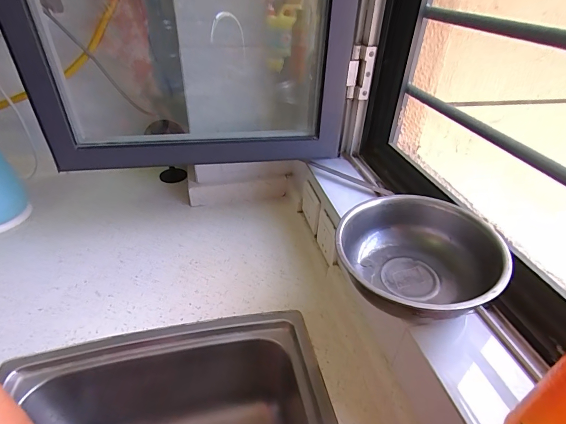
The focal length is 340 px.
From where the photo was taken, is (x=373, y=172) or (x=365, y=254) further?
(x=373, y=172)

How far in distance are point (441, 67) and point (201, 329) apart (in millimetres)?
642

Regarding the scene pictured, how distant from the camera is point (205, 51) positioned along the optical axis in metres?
0.680

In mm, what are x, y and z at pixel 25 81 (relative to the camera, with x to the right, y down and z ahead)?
(-401, -203, 525)

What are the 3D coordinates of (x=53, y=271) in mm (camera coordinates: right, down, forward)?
(-429, 112, 629)

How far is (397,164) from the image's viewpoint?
651 mm

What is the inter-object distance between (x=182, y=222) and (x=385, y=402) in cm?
54.2

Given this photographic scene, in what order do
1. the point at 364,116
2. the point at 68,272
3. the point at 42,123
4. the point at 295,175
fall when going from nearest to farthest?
the point at 42,123, the point at 68,272, the point at 364,116, the point at 295,175

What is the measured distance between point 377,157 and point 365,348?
0.383 metres

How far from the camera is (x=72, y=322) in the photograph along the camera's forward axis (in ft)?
1.788

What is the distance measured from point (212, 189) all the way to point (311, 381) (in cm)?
49.1

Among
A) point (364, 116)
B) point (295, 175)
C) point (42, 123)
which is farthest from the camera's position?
point (295, 175)

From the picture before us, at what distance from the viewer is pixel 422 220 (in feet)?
1.612

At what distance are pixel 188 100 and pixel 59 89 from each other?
0.244 m

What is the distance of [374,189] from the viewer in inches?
24.23

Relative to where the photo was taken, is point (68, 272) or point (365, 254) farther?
point (68, 272)

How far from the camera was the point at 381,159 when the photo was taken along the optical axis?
685 mm

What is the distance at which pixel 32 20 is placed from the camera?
47.7 cm

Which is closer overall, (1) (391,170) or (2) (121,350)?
(2) (121,350)

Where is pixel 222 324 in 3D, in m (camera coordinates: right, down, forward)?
(-0.100, 0.187, 0.559)

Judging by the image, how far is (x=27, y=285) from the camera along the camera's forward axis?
602 millimetres

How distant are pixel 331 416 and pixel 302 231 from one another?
14.60 inches

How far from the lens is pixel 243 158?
2.226 ft
